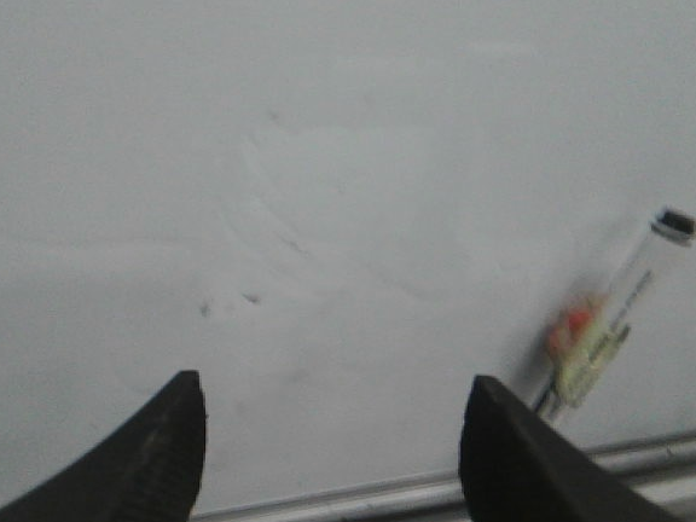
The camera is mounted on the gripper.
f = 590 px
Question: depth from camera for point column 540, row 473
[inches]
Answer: 3.2 inches

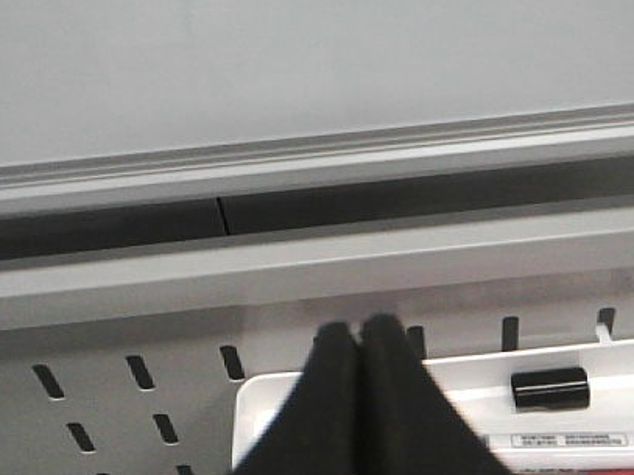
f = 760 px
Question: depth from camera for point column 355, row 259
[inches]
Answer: 11.2 inches

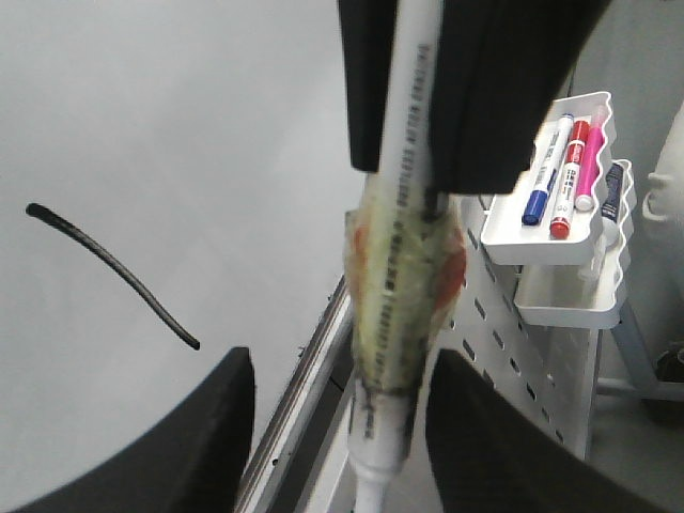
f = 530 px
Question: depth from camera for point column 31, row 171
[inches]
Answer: 6.9 inches

